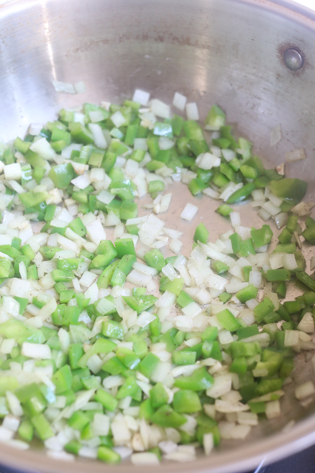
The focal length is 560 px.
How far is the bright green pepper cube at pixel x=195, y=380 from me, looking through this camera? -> It's roughly 27.0 centimeters from the lens.
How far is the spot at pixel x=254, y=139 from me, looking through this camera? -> It's roughly 37.4 centimeters from the lens.
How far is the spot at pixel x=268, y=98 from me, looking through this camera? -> It's roughly 35.7 centimeters from the lens.
